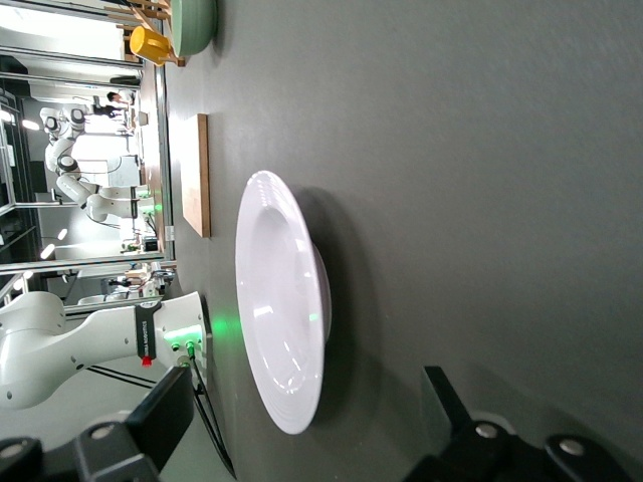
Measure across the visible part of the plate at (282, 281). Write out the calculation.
Physical size ≈ 19.5 cm
Edges: (269, 172), (298, 431)
Size in pixels = √((298 − 269)² + (431 − 172)²) = 261 px
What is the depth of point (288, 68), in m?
0.354
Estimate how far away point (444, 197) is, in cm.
19.1
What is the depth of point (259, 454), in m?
0.531
